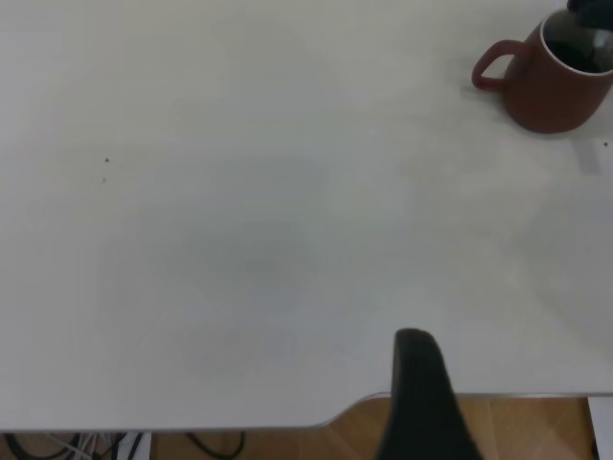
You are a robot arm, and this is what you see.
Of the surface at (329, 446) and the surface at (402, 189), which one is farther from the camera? The surface at (329, 446)
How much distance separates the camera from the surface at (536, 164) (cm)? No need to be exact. ~57 cm
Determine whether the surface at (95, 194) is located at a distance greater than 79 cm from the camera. No
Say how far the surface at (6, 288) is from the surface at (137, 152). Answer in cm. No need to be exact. ~16 cm
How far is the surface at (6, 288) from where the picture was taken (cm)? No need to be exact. ~47 cm
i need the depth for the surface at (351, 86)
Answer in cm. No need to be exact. ~59 cm
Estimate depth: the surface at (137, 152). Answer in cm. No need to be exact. ~54 cm
